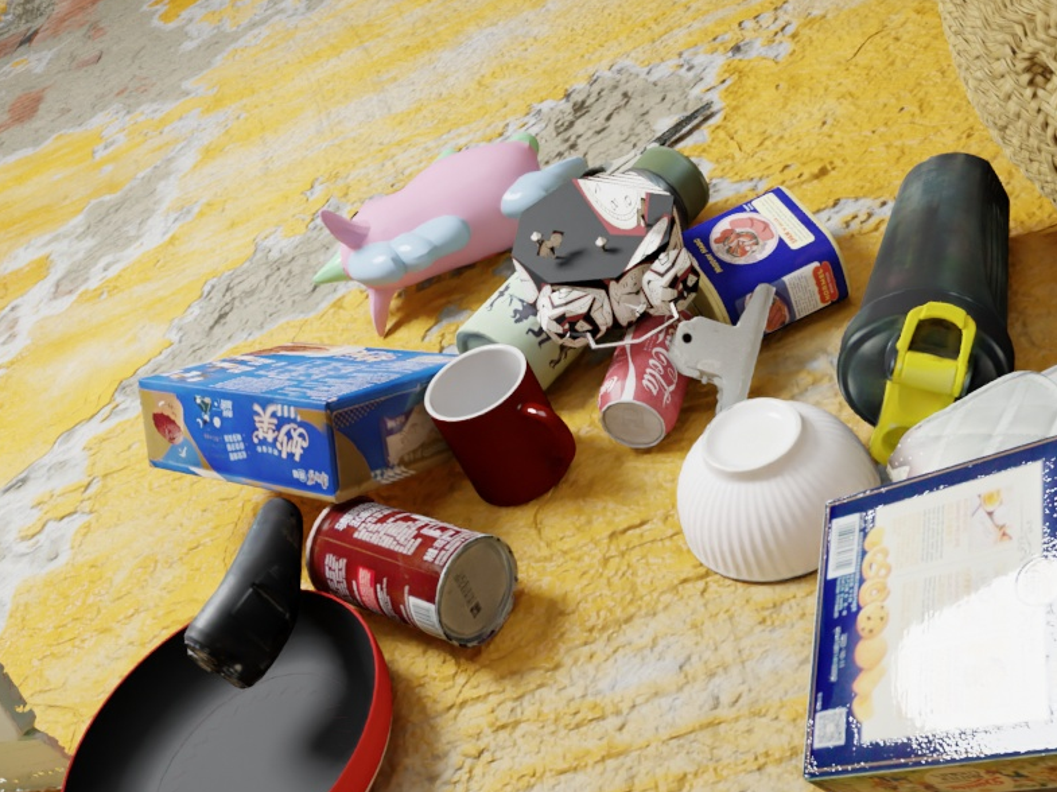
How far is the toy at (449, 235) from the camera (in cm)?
104.9
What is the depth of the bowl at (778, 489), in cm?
71.0
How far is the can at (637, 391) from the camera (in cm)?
82.4
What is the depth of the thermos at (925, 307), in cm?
73.9
